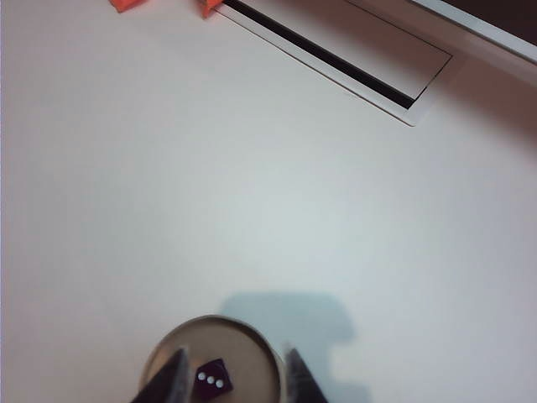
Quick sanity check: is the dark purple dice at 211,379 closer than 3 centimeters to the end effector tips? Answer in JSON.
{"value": false}

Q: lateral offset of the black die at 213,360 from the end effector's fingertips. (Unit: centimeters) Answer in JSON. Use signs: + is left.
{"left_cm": 1.4}

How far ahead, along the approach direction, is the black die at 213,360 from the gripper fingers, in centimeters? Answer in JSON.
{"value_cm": 2.8}

